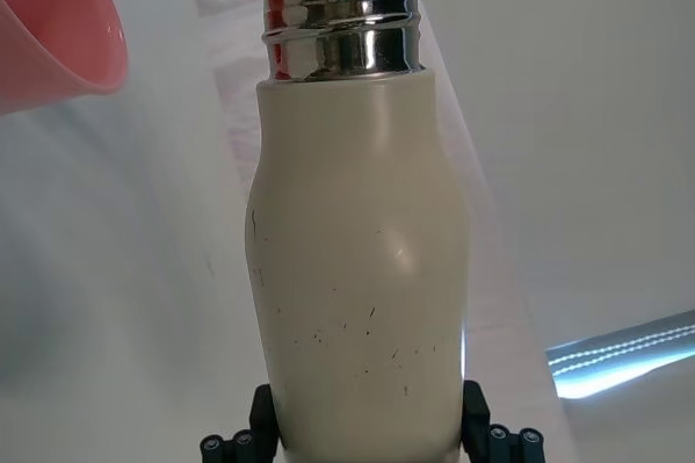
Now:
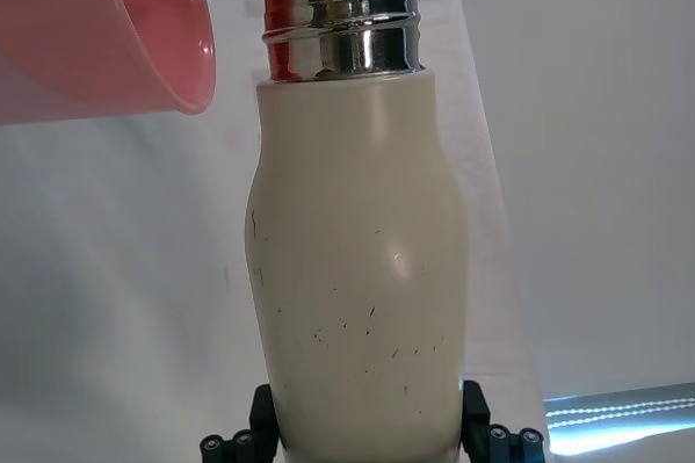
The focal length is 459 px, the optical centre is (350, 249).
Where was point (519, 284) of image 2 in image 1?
[503, 237]
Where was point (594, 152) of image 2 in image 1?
[564, 97]
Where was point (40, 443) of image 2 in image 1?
[26, 426]
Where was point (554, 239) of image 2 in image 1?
[536, 189]
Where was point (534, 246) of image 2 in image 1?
[517, 199]
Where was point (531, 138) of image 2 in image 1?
[500, 92]
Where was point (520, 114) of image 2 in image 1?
[485, 69]
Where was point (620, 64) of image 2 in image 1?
[578, 4]
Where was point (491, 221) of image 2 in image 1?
[467, 178]
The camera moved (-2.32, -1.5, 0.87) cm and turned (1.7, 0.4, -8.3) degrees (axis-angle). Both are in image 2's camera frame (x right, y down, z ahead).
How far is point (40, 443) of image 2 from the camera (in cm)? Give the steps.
Match in image 1: (26, 426)
Lens distortion: small
Corrected for the turn = (26, 426) rotated by (-1.7, -0.4, 8.3) degrees = (-6, 393)
Parallax in y = 393 - 443 = -50 px
Pixels from centre = 393 - 249 = 144 px
Depth = (focal length * move down - pixels from centre * move ahead) / parallax = (459 * (-1.5) - 144 * 0.87) / (-50) = (-688.5 - 125.28) / (-50) = -813.78 / (-50) = 16.3 cm
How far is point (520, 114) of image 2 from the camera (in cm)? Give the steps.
Match in image 1: (485, 69)
Lens distortion: small
Corrected for the turn = (485, 69) rotated by (-1.7, -0.4, 8.3) degrees = (503, 106)
Parallax in x = 503 - 520 = -17 px
Pixels from centre = 503 - 350 = 153 px
Depth = (focal length * move right - pixels from centre * move ahead) / parallax = (459 * (-2.32) - 153 * 0.87) / (-17) = (-1064.88 - 133.11) / (-17) = -1197.99 / (-17) = 70.5 cm
